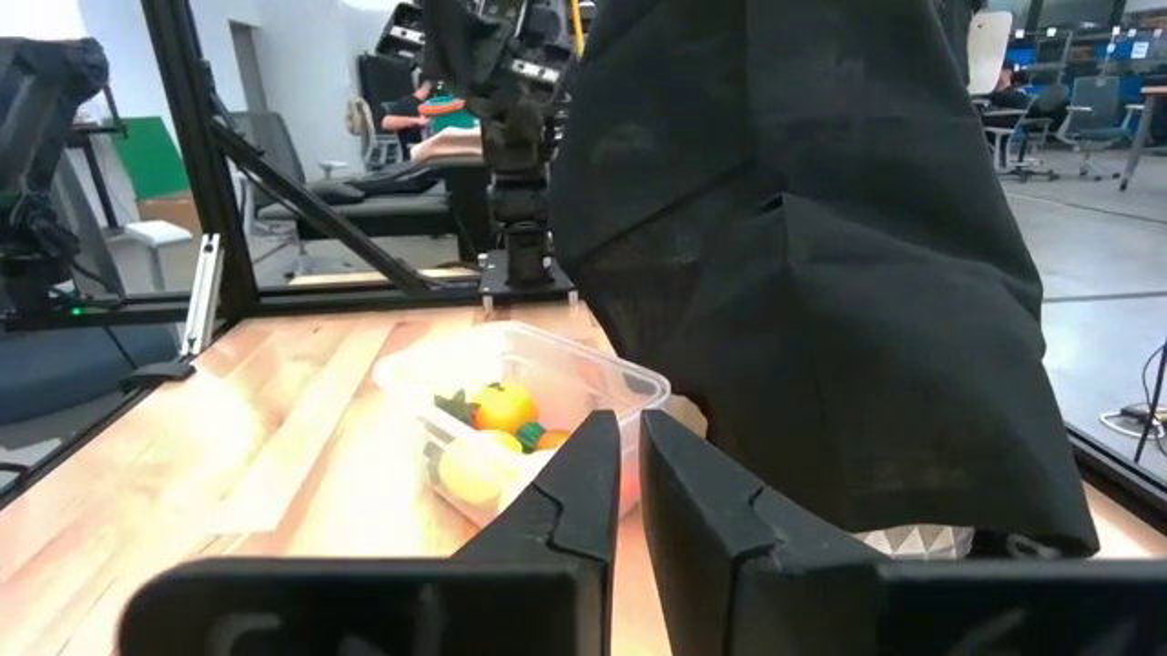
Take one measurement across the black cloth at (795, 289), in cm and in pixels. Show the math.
Actual span ≈ 26.7 cm
Endpoints: (606, 331), (1022, 240)
Apparent span = √((1022 − 606)² + (331 − 240)²) = 426 px
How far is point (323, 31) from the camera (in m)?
3.982
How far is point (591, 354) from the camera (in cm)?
38.5
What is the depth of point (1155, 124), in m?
4.442
